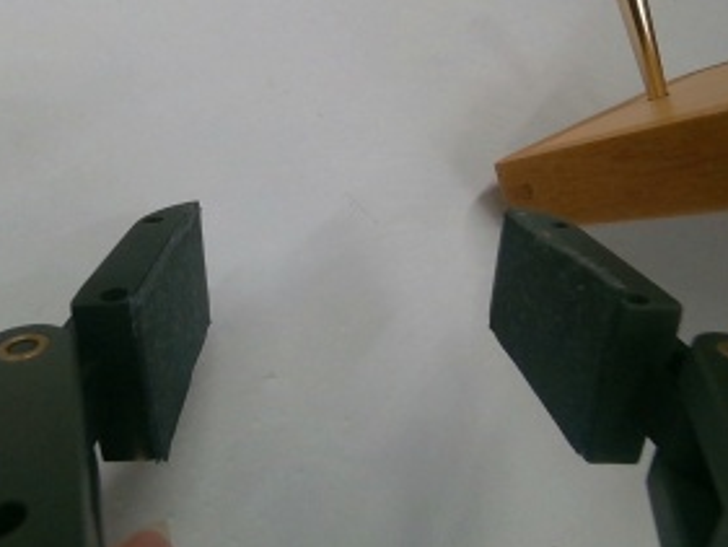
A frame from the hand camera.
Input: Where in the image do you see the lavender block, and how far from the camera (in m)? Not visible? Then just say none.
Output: none
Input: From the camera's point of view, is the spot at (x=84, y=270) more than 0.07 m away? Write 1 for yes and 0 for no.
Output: 1
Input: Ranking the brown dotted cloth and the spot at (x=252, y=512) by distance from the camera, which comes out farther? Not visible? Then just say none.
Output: none
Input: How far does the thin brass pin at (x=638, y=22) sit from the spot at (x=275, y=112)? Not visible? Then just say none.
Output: 0.119 m.
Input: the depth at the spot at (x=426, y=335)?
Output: 0.135 m.
